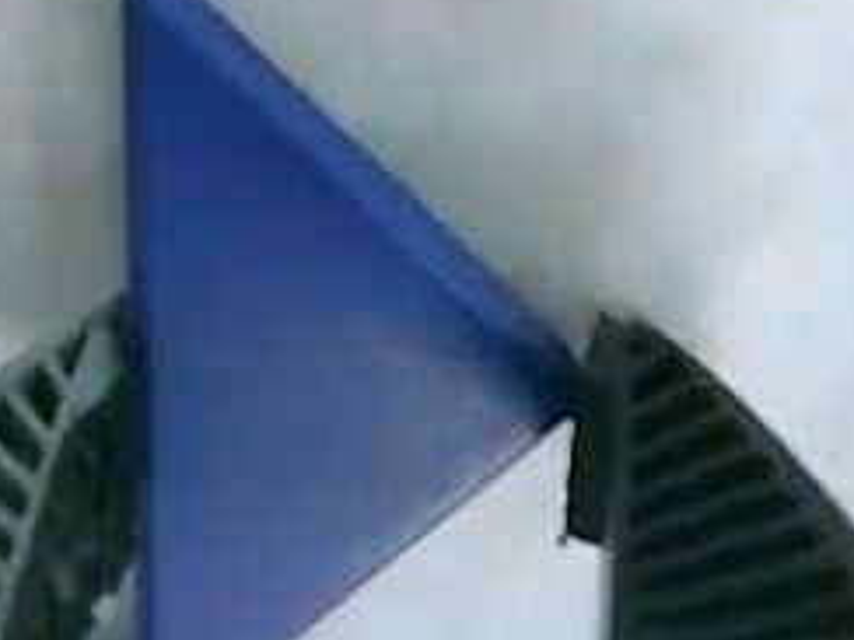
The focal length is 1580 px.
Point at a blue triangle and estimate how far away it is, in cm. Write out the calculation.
Position in the image: (348, 375)
Edge pixels: (138, 344), (551, 332)
Apparent size = sqrt((551 - 138)^2 + (344 - 332)^2) = 413 px
Actual size ≈ 3.0 cm
Depth = focal length * actual size / apparent size = 1580 * 3.0 / 413 = 11.5 cm
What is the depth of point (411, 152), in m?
0.119
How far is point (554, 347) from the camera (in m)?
0.115
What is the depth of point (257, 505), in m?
0.115
